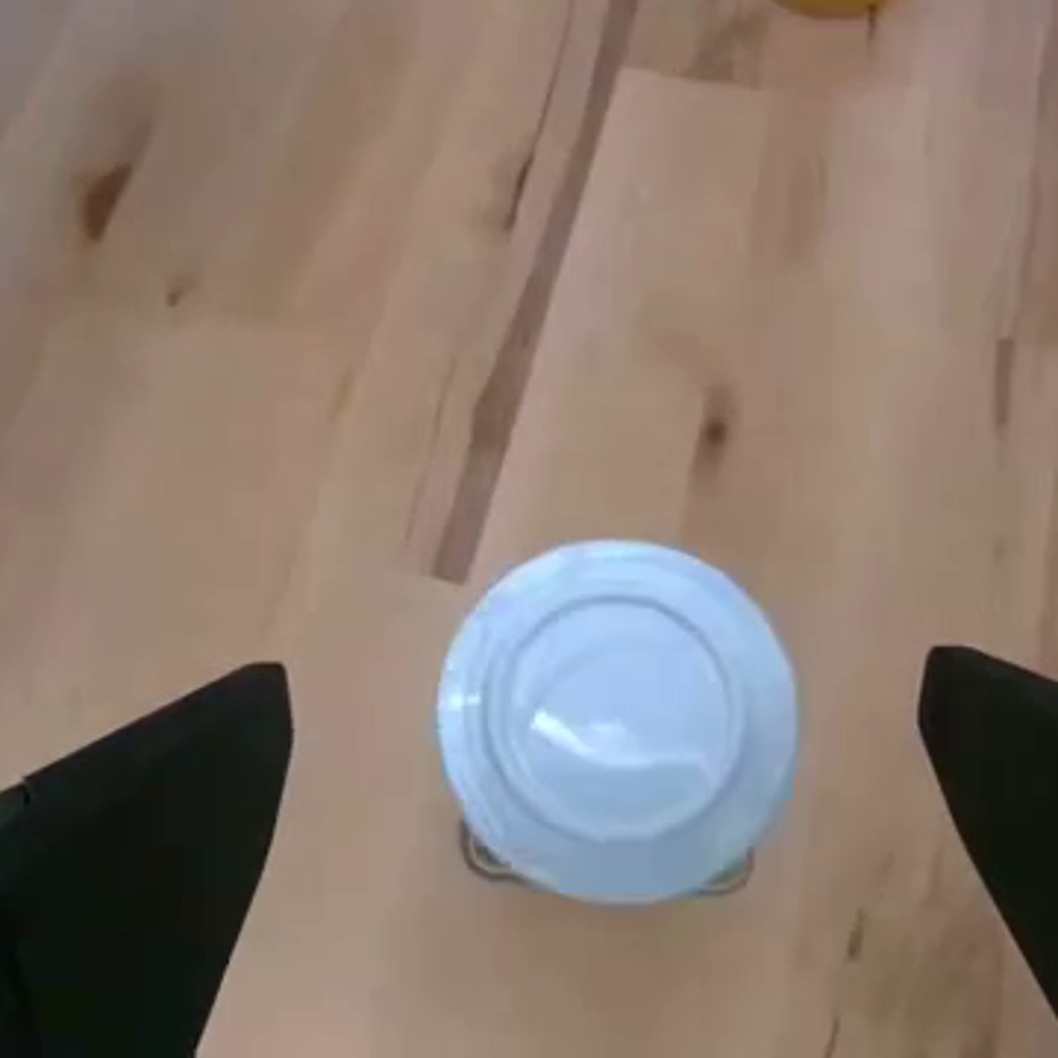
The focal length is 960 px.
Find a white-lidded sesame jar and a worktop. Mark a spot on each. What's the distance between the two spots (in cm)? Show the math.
White-lidded sesame jar: at (618, 715), depth: about 11.6 cm
Worktop: at (160, 383), depth: about 25.6 cm
Gap across the image: about 12.6 cm
Depth gap = 25.6 - 11.6 = 14.0 cm
Straight-line distance = sqrt(gap across the image^2 + depth gap^2) = sqrt(12.6^2 + 14.0^2) = 18.8 cm
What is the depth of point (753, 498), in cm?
23.9
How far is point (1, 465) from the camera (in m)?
0.250
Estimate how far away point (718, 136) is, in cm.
27.4
